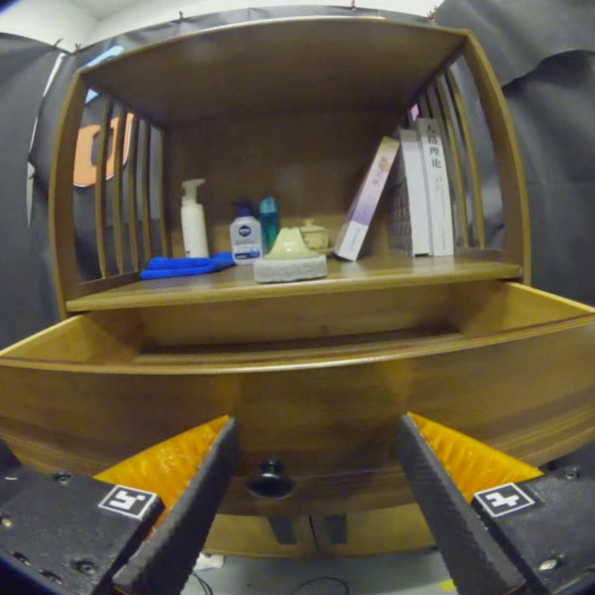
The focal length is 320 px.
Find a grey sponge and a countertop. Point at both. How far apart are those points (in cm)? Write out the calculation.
Grey sponge: pixel (291, 269), depth ~ 31.1 cm
Countertop: pixel (389, 275), depth ~ 31.9 cm
Gap across the image ~ 9.9 cm
Depth gap = 31.9 - 31.1 = 0.8 cm
Total distance = sqrt(gap across the image**2 + depth gap**2) = sqrt(9.9**2 + 0.8**2) = 9.9 cm
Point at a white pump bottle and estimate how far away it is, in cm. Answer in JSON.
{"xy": [193, 221], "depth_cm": 55.5}
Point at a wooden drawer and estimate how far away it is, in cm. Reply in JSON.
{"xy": [309, 399], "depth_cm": 13.7}
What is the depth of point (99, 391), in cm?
13.2
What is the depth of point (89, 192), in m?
0.85
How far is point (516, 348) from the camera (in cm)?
13.8
